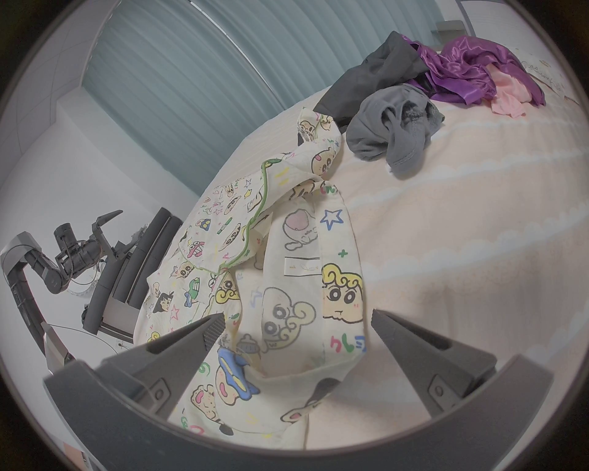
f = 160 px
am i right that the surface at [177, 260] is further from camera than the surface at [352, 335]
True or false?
true

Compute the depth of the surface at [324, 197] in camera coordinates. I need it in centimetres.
I'd estimate 17 cm.

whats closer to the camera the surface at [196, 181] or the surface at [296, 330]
The surface at [296, 330] is in front.

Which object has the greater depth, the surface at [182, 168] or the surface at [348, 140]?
The surface at [182, 168] lies farther out.

